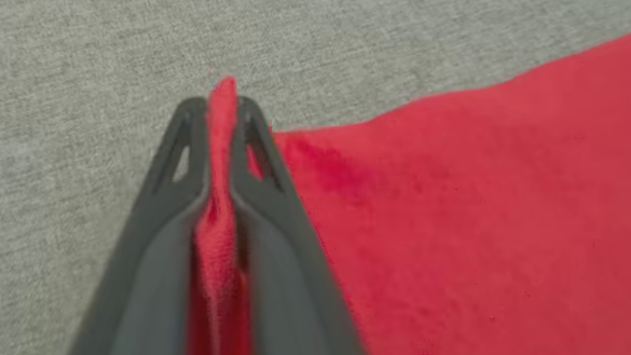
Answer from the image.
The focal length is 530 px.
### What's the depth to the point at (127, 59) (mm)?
The camera is 135 millimeters from the point at (127, 59).

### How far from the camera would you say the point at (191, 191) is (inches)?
The camera is 3 inches from the point at (191, 191).

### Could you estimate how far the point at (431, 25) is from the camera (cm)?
It's about 15 centimeters away.

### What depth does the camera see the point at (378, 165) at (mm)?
I'd say 131 millimeters.

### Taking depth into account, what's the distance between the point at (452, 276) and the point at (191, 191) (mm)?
It's about 71 millimeters.

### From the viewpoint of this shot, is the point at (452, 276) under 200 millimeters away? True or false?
true

